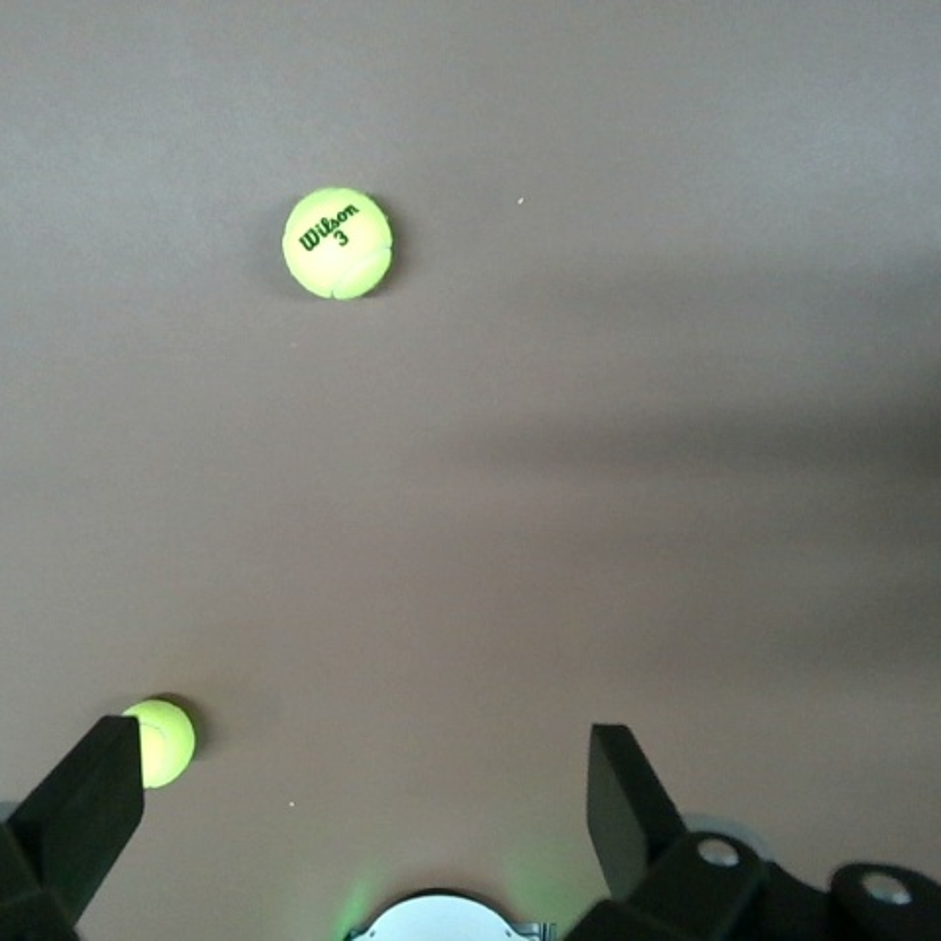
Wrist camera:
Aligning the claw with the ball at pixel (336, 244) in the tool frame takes 3.7 centimeters to the left and 17.7 centimeters up.
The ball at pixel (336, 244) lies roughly 35.8 centimeters from the fingertips.
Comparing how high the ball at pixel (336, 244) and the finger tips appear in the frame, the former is higher.
